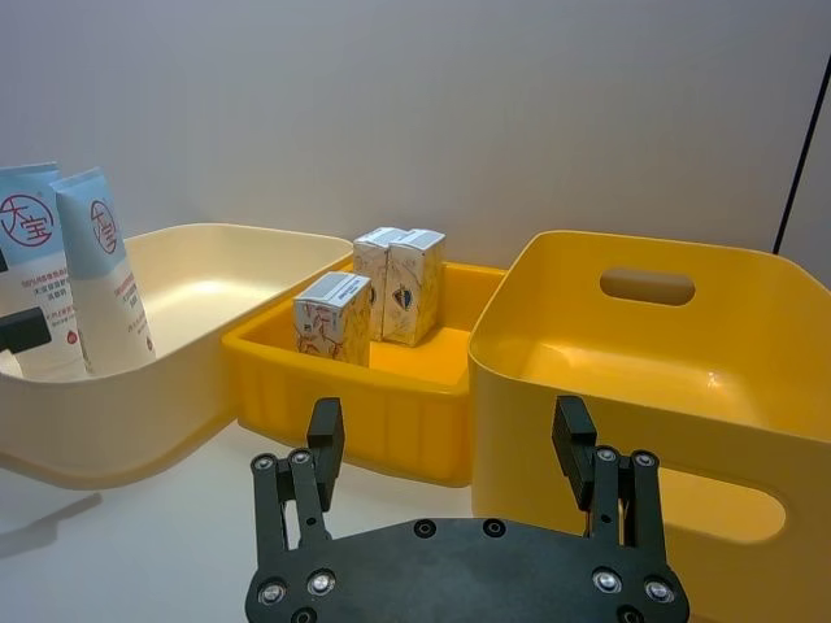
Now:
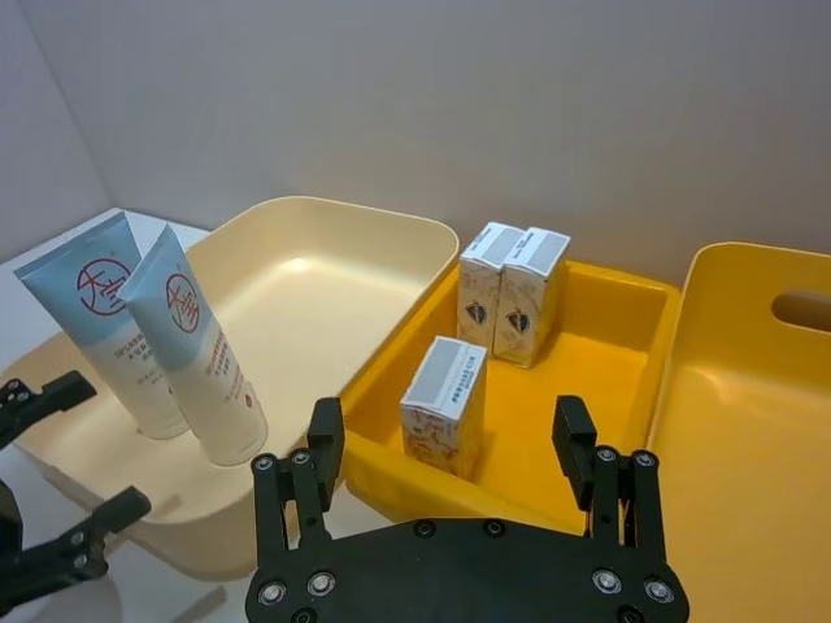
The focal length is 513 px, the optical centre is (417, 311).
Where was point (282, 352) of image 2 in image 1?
[184, 340]
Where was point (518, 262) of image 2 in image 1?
[402, 242]
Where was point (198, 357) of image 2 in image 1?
[109, 275]
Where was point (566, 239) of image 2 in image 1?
[441, 235]
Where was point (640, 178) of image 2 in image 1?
[495, 187]
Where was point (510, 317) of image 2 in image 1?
[396, 294]
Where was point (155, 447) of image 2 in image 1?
hidden
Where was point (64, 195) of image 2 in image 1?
out of view
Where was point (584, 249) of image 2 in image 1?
[459, 253]
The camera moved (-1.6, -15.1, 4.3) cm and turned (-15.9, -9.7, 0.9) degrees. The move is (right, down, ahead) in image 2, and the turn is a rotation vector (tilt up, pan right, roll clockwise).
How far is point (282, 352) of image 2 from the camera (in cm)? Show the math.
In image 1: (184, 340)
Lens distortion: small
Without the rotation = (184, 340) rotated by (15.9, 9.7, -0.9) degrees = (278, 201)
Disparity in y = 201 - 352 = -151 px
Pixels from centre = 201 - 311 = -110 px
Depth = (focal length · move down - pixels from centre · move ahead) / disparity = (513 · (-15.1) - (-110) · 4.3) / (-151) = (-7746.3 - (-473)) / (-151) = -7273.3 / (-151) = 48.2 cm
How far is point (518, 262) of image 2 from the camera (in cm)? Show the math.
In image 1: (402, 242)
Lens distortion: small
Without the rotation = (402, 242) rotated by (15.9, 9.7, -0.9) degrees = (490, 85)
Disparity in y = 85 - 262 = -177 px
Pixels from centre = 85 - 311 = -226 px
Depth = (focal length · move down - pixels from centre · move ahead) / disparity = (513 · (-15.1) - (-226) · 4.3) / (-177) = (-7746.3 - (-971.8)) / (-177) = -6774.5 / (-177) = 38.3 cm
